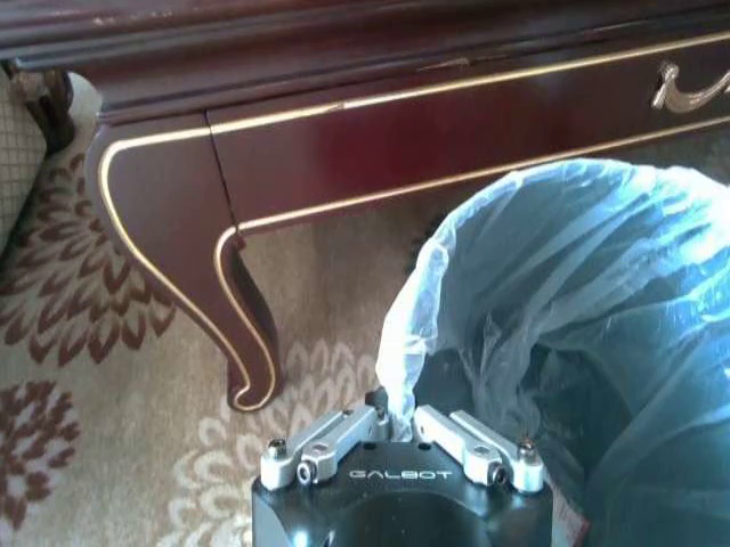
- farther from viewpoint the spot at pixel [648, 83] vs the spot at pixel [368, 106]: The spot at pixel [648, 83]
- farther from viewpoint the spot at pixel [43, 365] vs the spot at pixel [697, 124]: The spot at pixel [43, 365]
- farther from viewpoint the spot at pixel [272, 480] vs the spot at pixel [581, 98]: The spot at pixel [581, 98]
- the spot at pixel [309, 294] depth value: 74.8 cm
